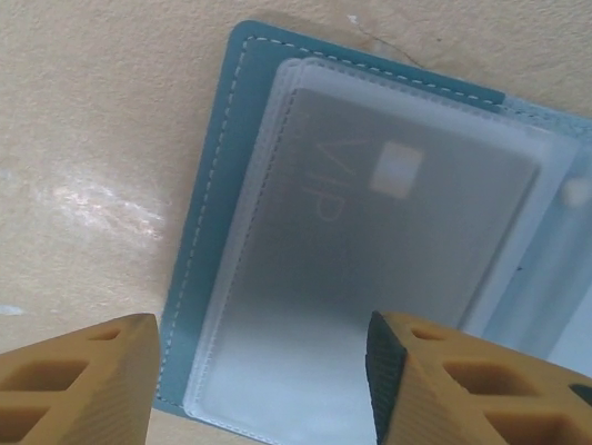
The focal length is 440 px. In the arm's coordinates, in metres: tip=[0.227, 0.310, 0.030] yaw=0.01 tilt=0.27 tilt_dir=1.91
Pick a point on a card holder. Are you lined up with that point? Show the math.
Card holder: at (201, 245)
Where the gripper would land: (271, 303)
Gap right in the picture ≈ -0.017 m
Gap up in the picture ≈ 0.014 m
Picture right, in the arm's axes = (cos(yaw), sin(yaw)) = (cos(0.01), sin(0.01)) = (1.000, 0.010)
Picture up, in the arm's axes = (-sin(yaw), cos(yaw)) = (-0.010, 1.000)
Move = gap right × picture right + gap up × picture up = -0.017 × (1.000, 0.010) + 0.014 × (-0.010, 1.000) = (-0.017, 0.014) m
New position = tip + move = (0.227, 0.310) + (-0.017, 0.014) = (0.210, 0.324) m
Distance to move = √((-0.017)² + 0.014²) = 0.022 m
Lined up (within 0.02 m)? 0.022 ≥ 0.02, so no
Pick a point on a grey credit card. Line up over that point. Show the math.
Grey credit card: at (388, 234)
Where the gripper would land: (271, 303)
Gap right in the picture ≈ 0.026 m
Gap up in the picture ≈ 0.020 m
Picture right, in the arm's axes = (cos(yaw), sin(yaw)) = (cos(0.01), sin(0.01)) = (1.000, 0.010)
Picture up, in the arm's axes = (-sin(yaw), cos(yaw)) = (-0.010, 1.000)
Move = gap right × picture right + gap up × picture up = 0.026 × (1.000, 0.010) + 0.020 × (-0.010, 1.000) = (0.026, 0.020) m
New position = tip + move = (0.227, 0.310) + (0.026, 0.020) = (0.253, 0.330) m
Distance to move = √(0.026² + 0.020²) = 0.033 m
Already lined up (within 0.02 m)? 0.033 ≥ 0.02, so no
